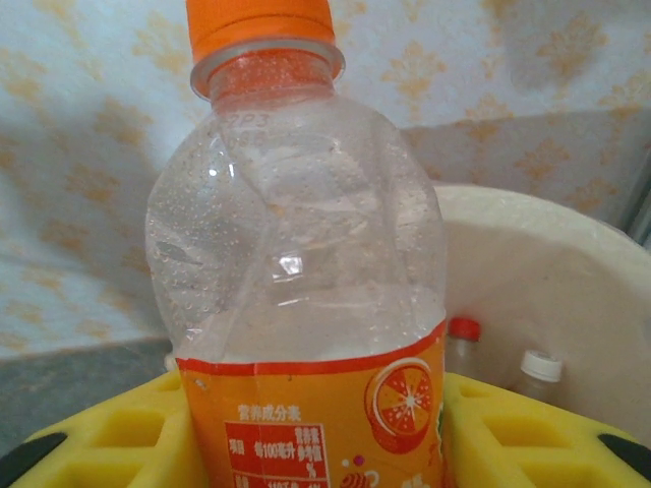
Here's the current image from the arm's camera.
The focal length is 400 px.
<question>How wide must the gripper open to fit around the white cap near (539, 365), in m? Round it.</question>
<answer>0.02 m</answer>
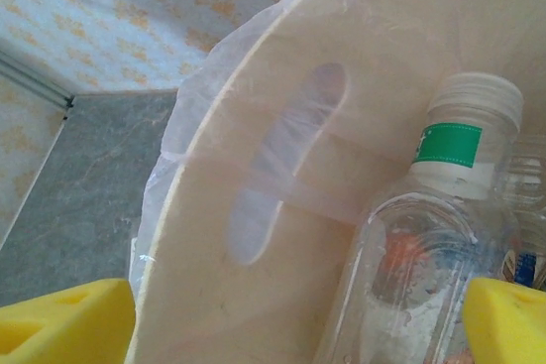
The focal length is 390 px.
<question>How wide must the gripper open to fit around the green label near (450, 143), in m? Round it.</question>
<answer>0.02 m</answer>
